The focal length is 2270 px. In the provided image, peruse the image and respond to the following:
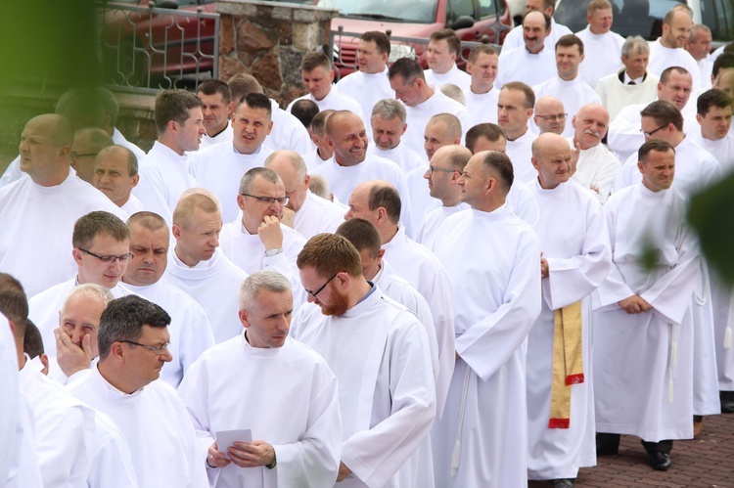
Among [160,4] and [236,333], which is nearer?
[160,4]

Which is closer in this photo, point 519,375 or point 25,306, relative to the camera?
point 25,306

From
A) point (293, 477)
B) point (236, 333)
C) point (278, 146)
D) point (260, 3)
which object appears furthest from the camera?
point (260, 3)

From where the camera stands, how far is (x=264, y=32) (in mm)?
22875

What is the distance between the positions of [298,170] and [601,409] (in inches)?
145

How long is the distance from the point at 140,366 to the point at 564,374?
6.98 m

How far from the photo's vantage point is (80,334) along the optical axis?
8.86 metres

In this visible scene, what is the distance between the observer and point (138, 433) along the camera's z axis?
805cm

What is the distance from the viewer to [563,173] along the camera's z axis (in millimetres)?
14383

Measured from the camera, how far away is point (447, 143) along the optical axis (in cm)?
1589

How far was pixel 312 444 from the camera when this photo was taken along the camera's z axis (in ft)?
29.3

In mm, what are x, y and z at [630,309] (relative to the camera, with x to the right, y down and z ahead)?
(1807, 449, 15523)

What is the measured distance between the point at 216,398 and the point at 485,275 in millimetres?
3891

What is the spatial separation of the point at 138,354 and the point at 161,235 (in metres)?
2.62

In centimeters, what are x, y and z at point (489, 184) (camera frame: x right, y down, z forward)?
(68, -33, 1261)

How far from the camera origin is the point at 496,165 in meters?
12.4

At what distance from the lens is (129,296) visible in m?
8.03

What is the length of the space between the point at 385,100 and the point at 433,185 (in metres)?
2.41

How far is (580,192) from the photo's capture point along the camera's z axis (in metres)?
14.7

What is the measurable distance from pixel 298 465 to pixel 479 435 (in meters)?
4.20

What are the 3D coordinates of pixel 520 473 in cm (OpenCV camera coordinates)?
(87, 131, 1291)

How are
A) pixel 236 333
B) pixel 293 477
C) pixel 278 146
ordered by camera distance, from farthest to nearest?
pixel 278 146, pixel 236 333, pixel 293 477

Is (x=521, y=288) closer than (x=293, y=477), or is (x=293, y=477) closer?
(x=293, y=477)
